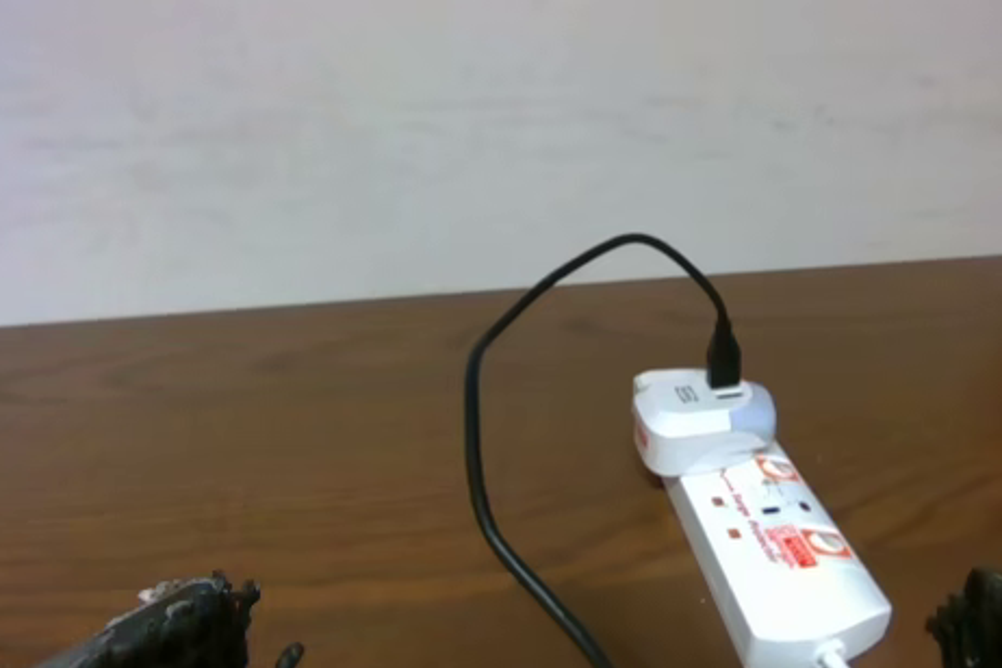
The white adapter at pixel 703,426 measures 7 cm across.
The distance between the camera and the white adapter at pixel 703,426 comes out to 34 cm.
